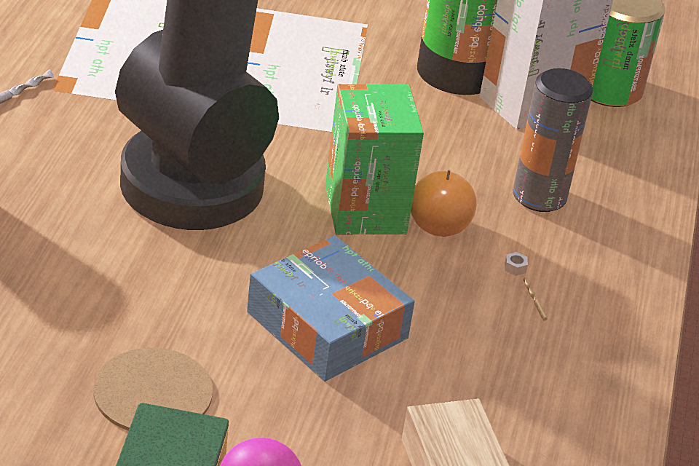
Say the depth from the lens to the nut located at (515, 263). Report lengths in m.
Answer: 1.51 metres
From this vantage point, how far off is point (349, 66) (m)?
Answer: 1.75 metres
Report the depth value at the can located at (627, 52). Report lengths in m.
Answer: 1.70 metres
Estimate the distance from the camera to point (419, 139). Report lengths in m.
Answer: 1.48 metres
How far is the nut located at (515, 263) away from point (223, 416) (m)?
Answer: 0.33 metres
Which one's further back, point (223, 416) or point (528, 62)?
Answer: point (528, 62)
